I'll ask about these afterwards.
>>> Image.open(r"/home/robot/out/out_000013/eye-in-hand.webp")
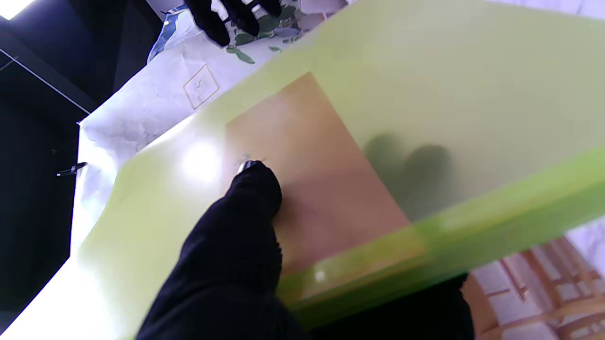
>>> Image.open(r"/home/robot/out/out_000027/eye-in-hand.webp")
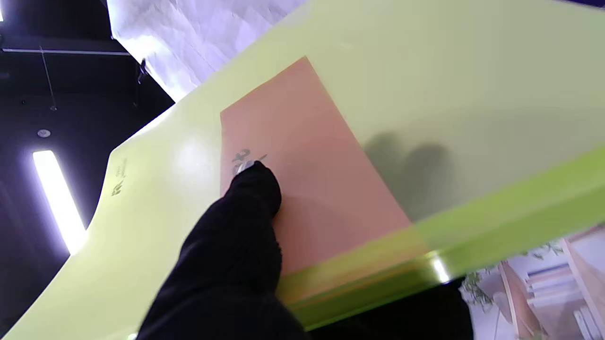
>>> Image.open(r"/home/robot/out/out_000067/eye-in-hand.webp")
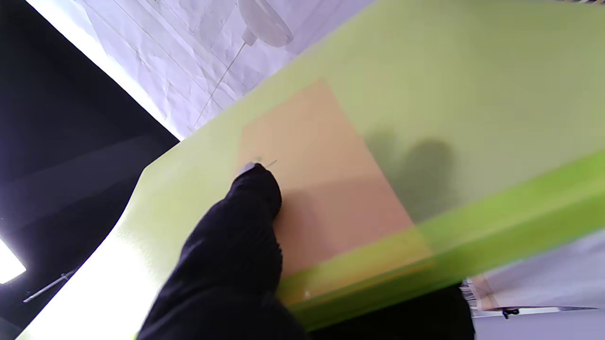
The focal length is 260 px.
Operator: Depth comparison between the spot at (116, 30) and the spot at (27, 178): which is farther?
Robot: spot at (27, 178)
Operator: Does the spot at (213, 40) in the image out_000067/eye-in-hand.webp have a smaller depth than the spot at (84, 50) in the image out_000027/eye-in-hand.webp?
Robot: yes
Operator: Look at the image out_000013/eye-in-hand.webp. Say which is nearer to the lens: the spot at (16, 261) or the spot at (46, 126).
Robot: spot at (16, 261)
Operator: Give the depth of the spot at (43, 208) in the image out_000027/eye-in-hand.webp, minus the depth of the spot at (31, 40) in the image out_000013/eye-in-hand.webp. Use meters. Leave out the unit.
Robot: -0.62
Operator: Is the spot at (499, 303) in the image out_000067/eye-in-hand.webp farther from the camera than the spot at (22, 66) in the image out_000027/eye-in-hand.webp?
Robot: no
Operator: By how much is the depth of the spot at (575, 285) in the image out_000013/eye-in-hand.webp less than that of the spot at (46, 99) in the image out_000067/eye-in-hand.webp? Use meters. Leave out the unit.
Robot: 1.68
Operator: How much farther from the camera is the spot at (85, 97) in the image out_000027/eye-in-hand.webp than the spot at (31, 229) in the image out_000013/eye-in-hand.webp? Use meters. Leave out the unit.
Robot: 0.61
